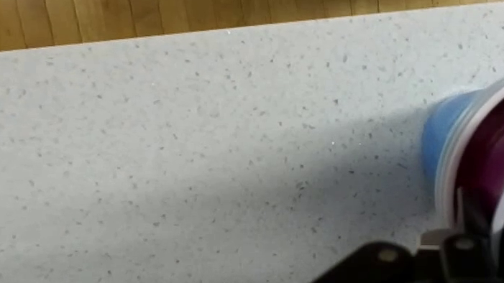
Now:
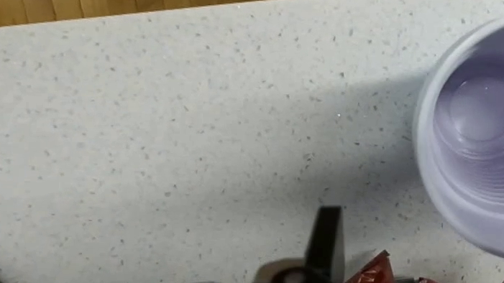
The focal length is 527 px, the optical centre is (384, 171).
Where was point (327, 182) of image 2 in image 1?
[321, 211]
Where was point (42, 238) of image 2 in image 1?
[27, 269]
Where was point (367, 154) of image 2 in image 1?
[361, 183]
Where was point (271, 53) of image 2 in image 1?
[262, 80]
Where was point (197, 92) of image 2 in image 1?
[186, 119]
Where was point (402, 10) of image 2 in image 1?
[398, 35]
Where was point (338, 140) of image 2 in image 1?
[332, 168]
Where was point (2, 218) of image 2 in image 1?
out of view
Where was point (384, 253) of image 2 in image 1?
out of view
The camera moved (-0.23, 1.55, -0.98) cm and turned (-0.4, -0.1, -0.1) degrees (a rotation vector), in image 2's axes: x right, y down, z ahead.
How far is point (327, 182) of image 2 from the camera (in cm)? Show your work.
Match in image 1: (321, 211)
Lens distortion: small
With the camera's turn undone = (321, 211) rotated by (0.4, 0.1, 0.1) degrees = (322, 207)
Disparity in y = 207 − 182 = 25 px
Pixels from centre = 207 − 171 = 36 px
Depth = (focal length × move down − pixels from centre × move ahead) / disparity = (527 × 1.55 − 36 × (-0.98)) / 25 = (816.85 − (-35.28)) / 25 = 852.13 / 25 = 34.1 cm
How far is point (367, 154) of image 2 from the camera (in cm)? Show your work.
Match in image 1: (361, 183)
Lens distortion: small
With the camera's turn undone = (361, 183) rotated by (0.4, 0.1, 0.1) degrees = (362, 179)
Disparity in y = 179 − 154 = 25 px
Pixels from centre = 179 − 171 = 8 px
Depth = (focal length × move down − pixels from centre × move ahead) / disparity = (527 × 1.55 − 8 × (-0.98)) / 25 = (816.85 − (-7.84)) / 25 = 824.69 / 25 = 33.0 cm
